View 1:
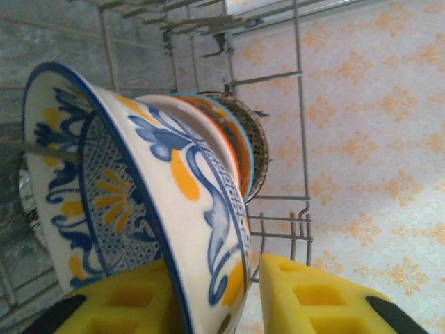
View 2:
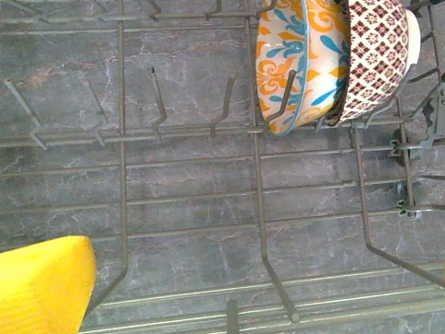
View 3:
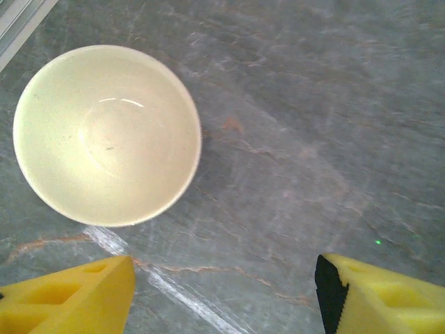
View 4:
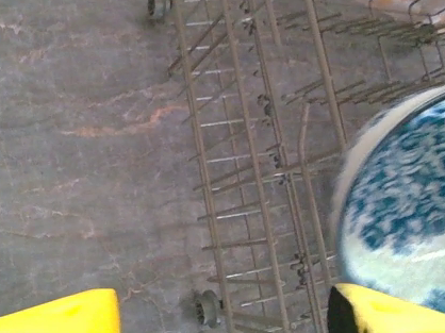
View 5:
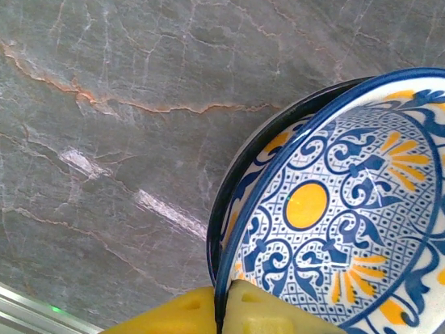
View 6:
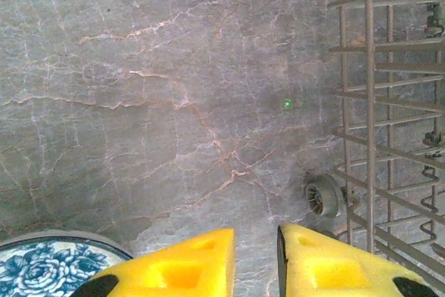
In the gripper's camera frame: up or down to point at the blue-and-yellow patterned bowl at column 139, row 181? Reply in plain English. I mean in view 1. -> Up from the camera's view.
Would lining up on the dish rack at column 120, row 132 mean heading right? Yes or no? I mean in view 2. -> no
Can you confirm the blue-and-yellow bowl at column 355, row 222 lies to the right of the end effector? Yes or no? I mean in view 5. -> yes
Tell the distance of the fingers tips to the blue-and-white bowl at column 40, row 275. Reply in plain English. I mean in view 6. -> 17.2 cm from the fingertips.
